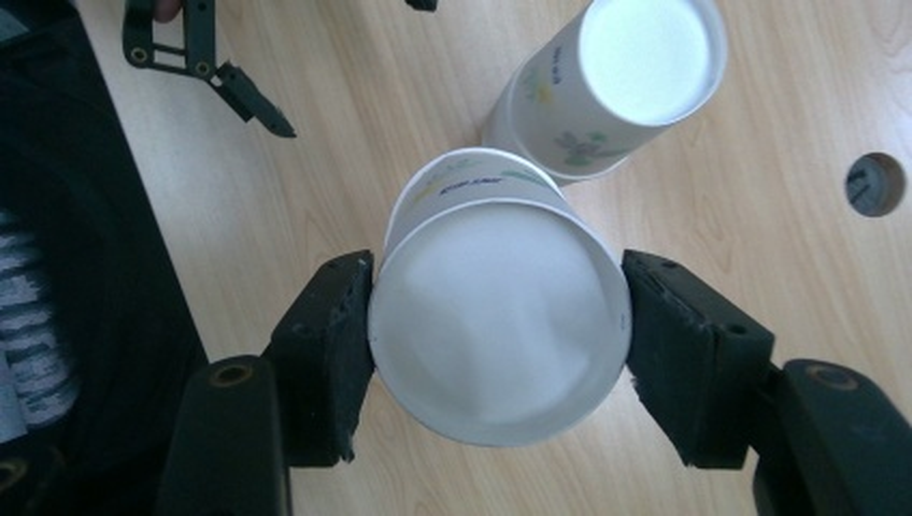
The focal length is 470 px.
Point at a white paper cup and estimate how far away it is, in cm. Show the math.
Pixel: (497, 317)
Edges: (387, 388), (585, 225)
Apparent size = √((585 - 387)² + (388 - 225)²) = 256 px
Actual size ≈ 4.9 cm
Depth = focal length · actual size / apparent size = 470 · 4.9 / 256 = 9.0 cm
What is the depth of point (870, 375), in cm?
37.0
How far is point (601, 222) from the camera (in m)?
0.344
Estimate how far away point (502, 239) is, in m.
0.085
